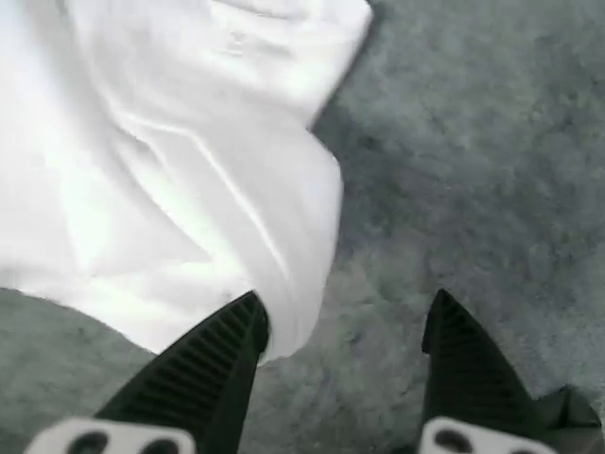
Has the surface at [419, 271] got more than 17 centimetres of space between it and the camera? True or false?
True
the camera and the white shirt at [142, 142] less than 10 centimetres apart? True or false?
False
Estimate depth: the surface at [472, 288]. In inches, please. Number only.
8.8
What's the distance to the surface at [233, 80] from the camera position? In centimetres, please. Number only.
16.7
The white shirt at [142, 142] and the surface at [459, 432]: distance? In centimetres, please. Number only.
15.0
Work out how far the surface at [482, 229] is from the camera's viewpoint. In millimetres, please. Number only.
211
